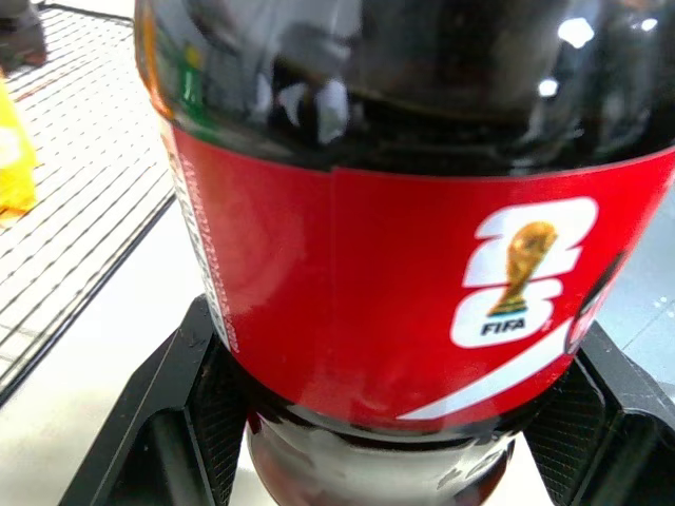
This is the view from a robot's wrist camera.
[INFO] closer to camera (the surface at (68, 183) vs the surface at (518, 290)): the surface at (518, 290)
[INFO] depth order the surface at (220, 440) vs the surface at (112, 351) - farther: the surface at (112, 351)
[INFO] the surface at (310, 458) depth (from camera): 6.3 cm
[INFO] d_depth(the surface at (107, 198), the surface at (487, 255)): 20.2 cm
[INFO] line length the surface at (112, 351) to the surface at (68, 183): 12.7 cm
